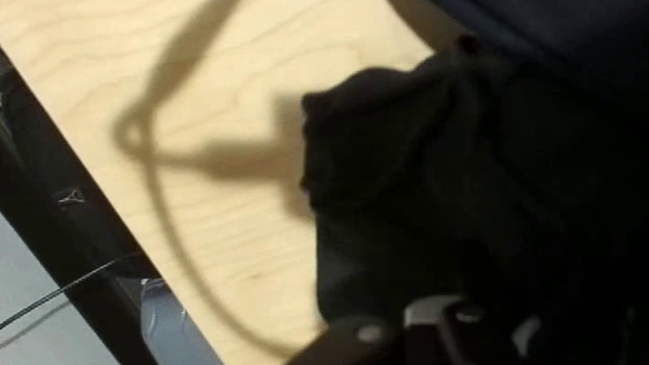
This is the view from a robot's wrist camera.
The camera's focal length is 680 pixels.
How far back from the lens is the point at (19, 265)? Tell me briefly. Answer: About 1178 mm.
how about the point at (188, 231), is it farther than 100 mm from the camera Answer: Yep.
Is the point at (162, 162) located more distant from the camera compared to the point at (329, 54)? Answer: Yep.
